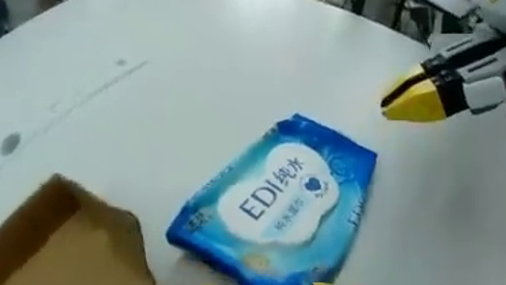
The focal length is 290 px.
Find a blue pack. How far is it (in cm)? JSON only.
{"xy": [274, 223], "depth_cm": 20.5}
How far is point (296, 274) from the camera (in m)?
0.180
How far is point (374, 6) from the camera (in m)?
1.691
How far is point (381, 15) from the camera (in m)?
1.714
